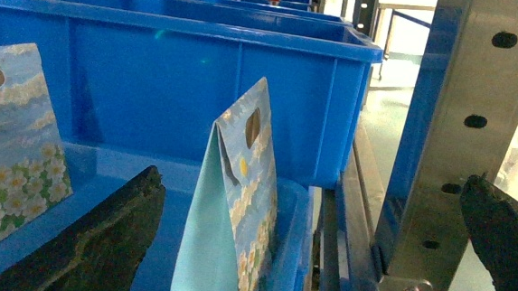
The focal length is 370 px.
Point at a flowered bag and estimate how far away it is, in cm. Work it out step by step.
Position in the image: (26, 180)
Edges: (27, 44), (27, 221)
Size in pixels = 221 − 44 = 177 px
Actual size ≈ 15.5 cm
Distance from the camera = focal length × actual size ÷ size in pixels = 370 × 15.5 ÷ 177 = 32.4 cm
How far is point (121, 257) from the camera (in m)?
0.079
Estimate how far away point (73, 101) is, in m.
0.408
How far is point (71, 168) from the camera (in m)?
0.408
